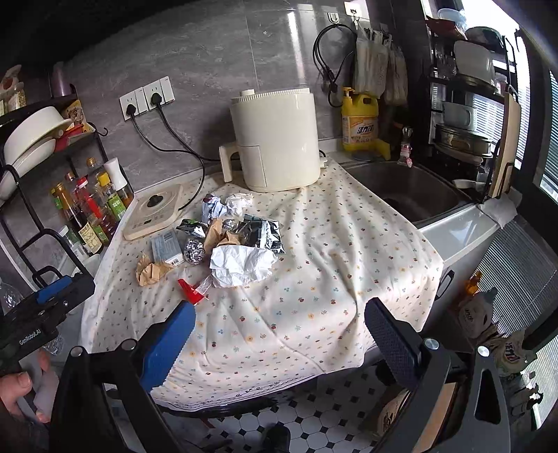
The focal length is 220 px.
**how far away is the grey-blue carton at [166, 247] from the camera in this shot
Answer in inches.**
About 15.7 inches

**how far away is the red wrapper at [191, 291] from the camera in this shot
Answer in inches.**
About 11.8 inches

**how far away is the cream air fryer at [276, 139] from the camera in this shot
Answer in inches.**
About 17.4 inches

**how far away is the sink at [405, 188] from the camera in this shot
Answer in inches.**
About 25.3 inches

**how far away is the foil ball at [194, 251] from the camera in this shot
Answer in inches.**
About 14.2 inches

